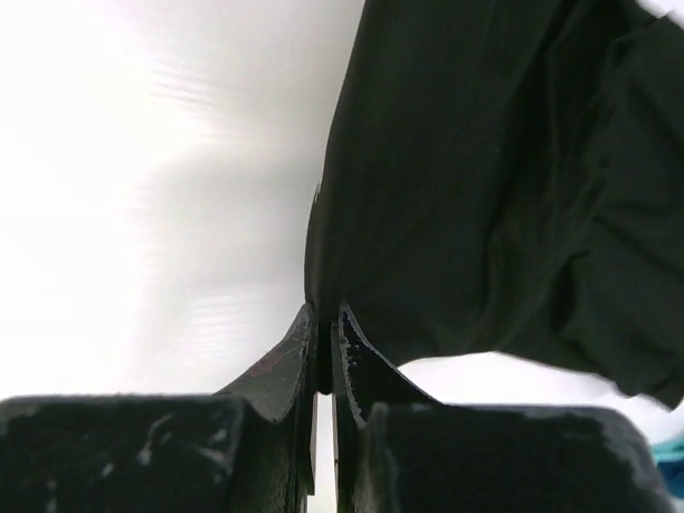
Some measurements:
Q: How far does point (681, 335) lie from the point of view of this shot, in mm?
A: 327 millimetres
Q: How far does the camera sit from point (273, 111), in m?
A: 0.210 metres
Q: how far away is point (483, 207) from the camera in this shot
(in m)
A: 0.256 metres
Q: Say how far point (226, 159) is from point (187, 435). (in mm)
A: 190 millimetres
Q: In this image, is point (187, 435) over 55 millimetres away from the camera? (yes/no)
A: No
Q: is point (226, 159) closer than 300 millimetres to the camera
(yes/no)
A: Yes
